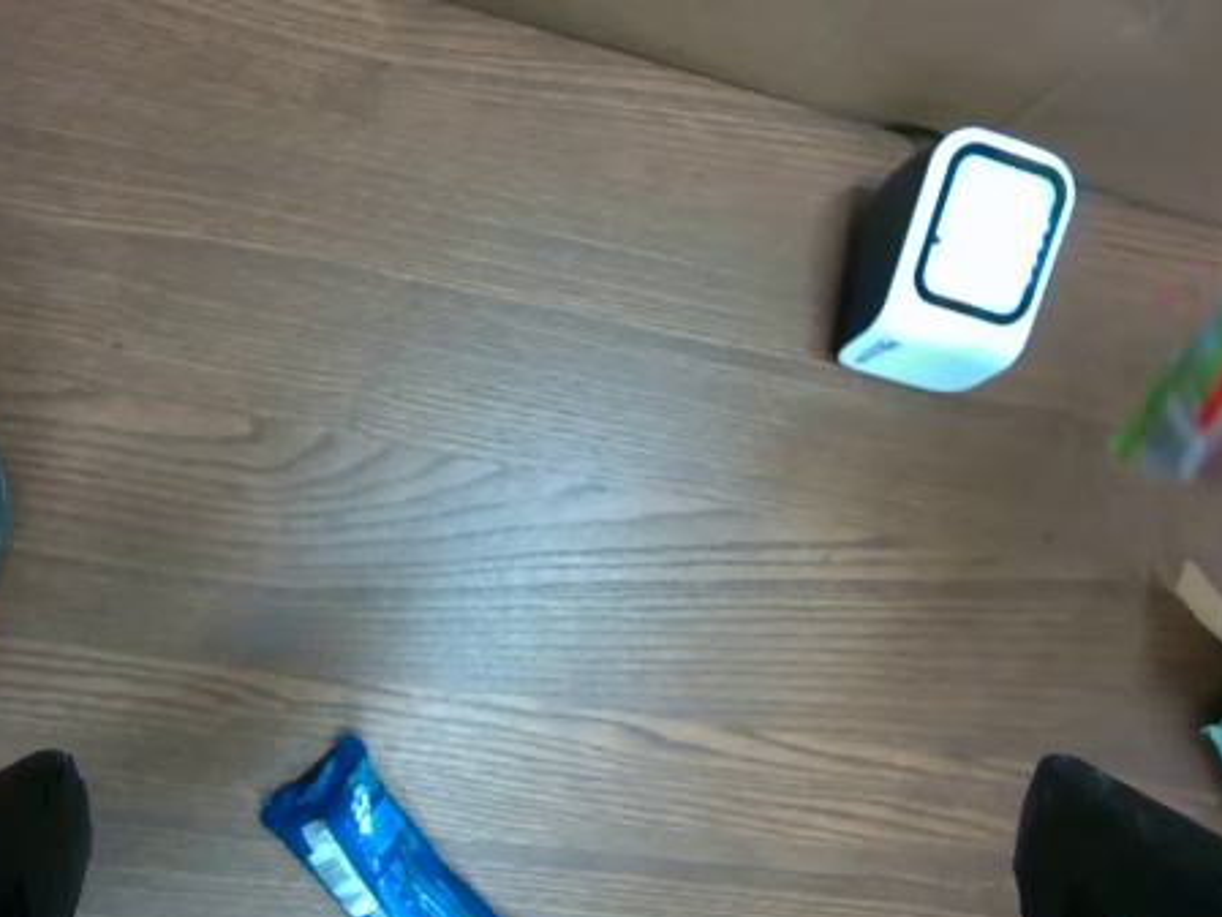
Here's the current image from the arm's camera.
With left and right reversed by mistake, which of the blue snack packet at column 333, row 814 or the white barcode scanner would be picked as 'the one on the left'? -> The white barcode scanner.
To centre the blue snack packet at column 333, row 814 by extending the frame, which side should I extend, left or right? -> Left.
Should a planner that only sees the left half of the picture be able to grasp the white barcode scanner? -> No.
